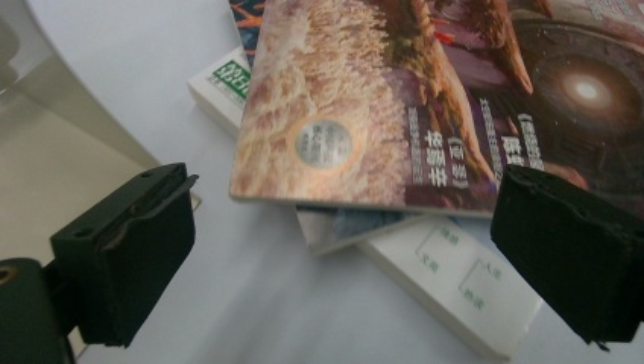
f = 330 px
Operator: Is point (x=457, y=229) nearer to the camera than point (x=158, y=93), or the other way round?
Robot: Point (x=457, y=229) is the nearer one.
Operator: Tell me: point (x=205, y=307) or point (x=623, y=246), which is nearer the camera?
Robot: Closer: point (x=623, y=246)
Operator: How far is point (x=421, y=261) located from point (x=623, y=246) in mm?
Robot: roughly 78 millimeters
